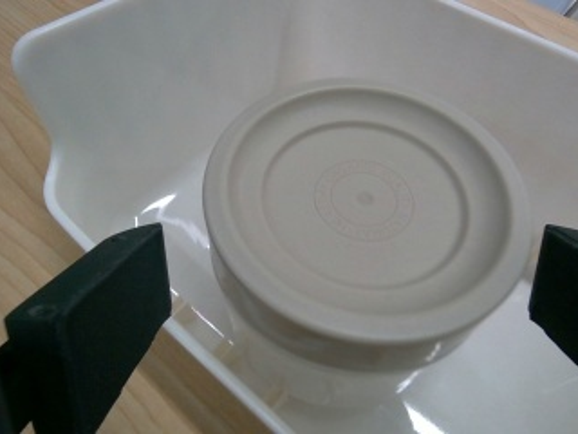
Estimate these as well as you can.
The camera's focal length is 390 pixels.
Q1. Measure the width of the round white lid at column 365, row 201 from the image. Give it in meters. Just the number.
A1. 0.08

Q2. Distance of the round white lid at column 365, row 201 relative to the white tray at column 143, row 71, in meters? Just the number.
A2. 0.11

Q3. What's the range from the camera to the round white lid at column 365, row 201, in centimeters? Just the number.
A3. 10

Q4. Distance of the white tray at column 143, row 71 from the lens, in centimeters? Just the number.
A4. 15

